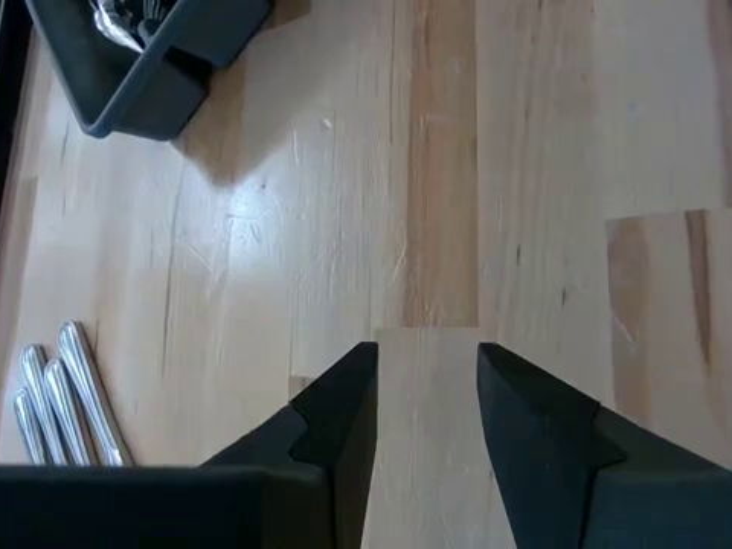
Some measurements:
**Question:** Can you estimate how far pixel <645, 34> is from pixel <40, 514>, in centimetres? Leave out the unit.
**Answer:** 19.9

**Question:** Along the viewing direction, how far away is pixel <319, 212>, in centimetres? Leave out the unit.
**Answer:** 22.6

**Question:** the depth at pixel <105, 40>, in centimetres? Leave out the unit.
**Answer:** 33.4

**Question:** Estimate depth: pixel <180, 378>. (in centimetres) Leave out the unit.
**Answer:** 25.7

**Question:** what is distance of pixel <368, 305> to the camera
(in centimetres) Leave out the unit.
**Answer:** 20.3

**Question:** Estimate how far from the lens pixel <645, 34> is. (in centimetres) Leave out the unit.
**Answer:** 16.2

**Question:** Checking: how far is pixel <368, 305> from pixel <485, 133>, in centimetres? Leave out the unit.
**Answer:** 8.2

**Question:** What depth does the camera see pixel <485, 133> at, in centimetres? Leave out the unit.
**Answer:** 18.8

